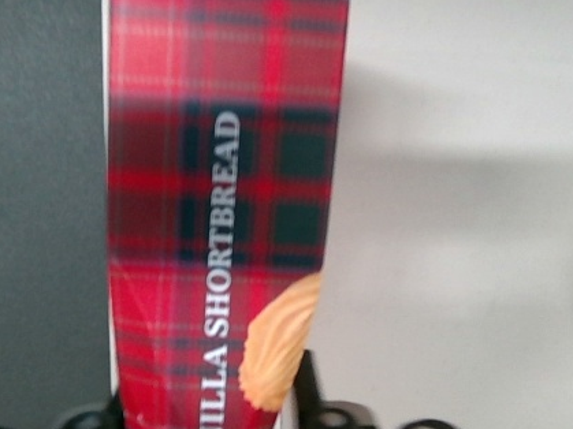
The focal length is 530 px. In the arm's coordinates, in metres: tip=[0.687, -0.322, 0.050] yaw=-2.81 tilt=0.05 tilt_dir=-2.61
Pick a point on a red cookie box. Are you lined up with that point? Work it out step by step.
Red cookie box: at (222, 222)
Spot straight below the gripper: (218, 370)
Offset right in the picture ≈ 0.002 m
Offset up in the picture ≈ 0.059 m
Picture right, in the arm's axes = (cos(yaw), sin(yaw)) = (cos(-2.81), sin(-2.81)) = (-0.946, -0.326)
Picture up, in the arm's axes = (-sin(yaw), cos(yaw)) = (0.326, -0.946)
Move = offset right × picture right + offset up × picture up = 0.002 × (-0.946, -0.326) + 0.059 × (0.326, -0.946) = (0.017, -0.056) m
Goal = tip + move = (0.687, -0.322) + (0.017, -0.056) = (0.704, -0.378) m
Distance to move = √(0.017² + (-0.056)²) = 0.059 m
Lined up (within 0.02 m)? 0.059 ≥ 0.02, so no
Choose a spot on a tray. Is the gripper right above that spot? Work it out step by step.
Tray: at (473, 71)
Spot straight below the gripper: (218, 370)
Offset right in the picture ≈ 0.096 m
Offset up in the picture ≈ 0.094 m
Picture right, in the arm's axes = (cos(yaw), sin(yaw)) = (cos(-2.81), sin(-2.81)) = (-0.946, -0.326)
Picture up, in the arm's axes = (-sin(yaw), cos(yaw)) = (0.326, -0.946)
Move = offset right × picture right + offset up × picture up = 0.096 × (-0.946, -0.326) + 0.094 × (0.326, -0.946) = (-0.060, -0.120) m
Goal = tip + move = (0.687, -0.322) + (-0.060, -0.120) = (0.627, -0.442) m
Distance to move = √((-0.060)² + (-0.120)²) = 0.134 m
Lined up (within 0.02 m)? 0.134 ≥ 0.02, so no
